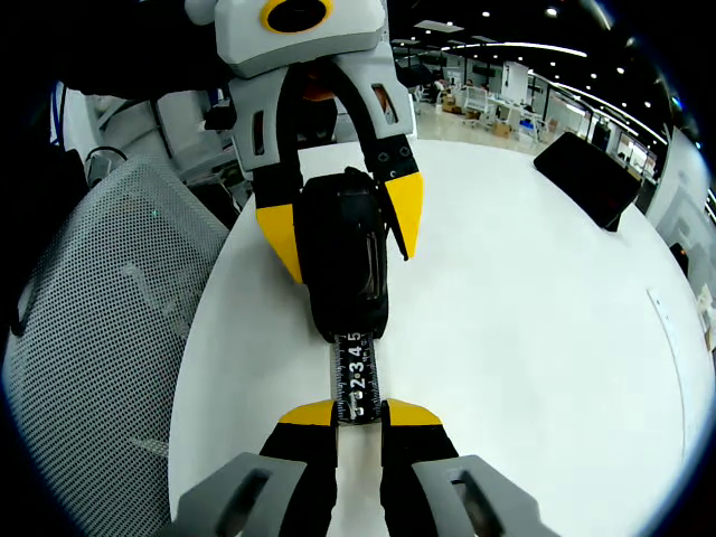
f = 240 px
farther from viewpoint the surface at x=452, y=99 vs the blade at pixel x=355, y=376: The surface at x=452, y=99
the surface at x=462, y=190 depth estimate: 274 mm
the surface at x=407, y=118 camera range: 98 mm
camera-to-surface at x=548, y=322 distance: 142 mm
3D dist the blade at pixel x=355, y=376 to the surface at x=206, y=163: 1304 mm
camera range to the surface at x=469, y=410: 114 mm
